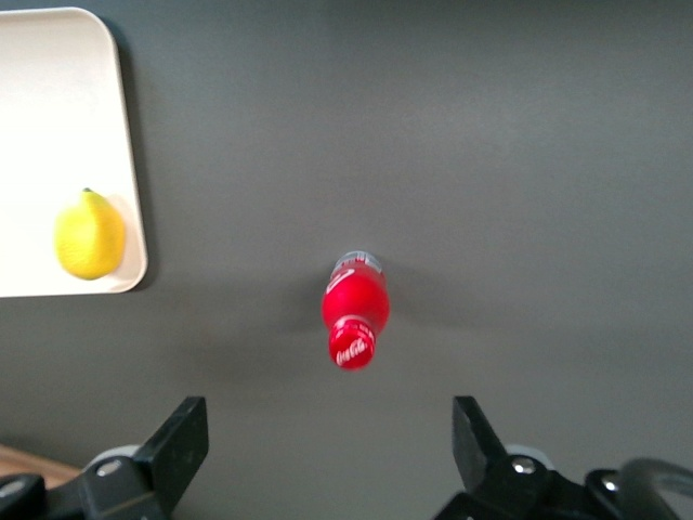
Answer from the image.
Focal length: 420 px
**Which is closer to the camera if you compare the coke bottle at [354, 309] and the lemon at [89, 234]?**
the coke bottle

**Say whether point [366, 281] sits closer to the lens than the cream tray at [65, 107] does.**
yes

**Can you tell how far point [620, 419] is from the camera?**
0.44 metres

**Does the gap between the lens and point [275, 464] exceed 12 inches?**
yes

